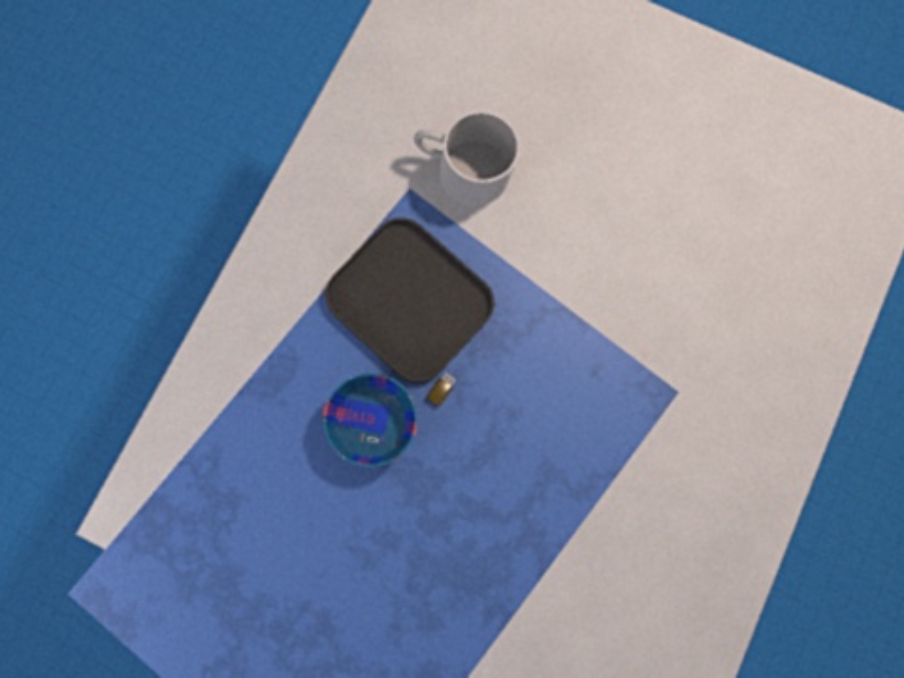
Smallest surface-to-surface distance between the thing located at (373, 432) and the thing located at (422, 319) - 0.016 m
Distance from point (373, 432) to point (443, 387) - 0.095 m
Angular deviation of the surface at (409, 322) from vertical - 90 degrees
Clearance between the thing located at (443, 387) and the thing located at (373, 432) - 0.025 m
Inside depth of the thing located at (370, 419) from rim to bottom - 0.036 m
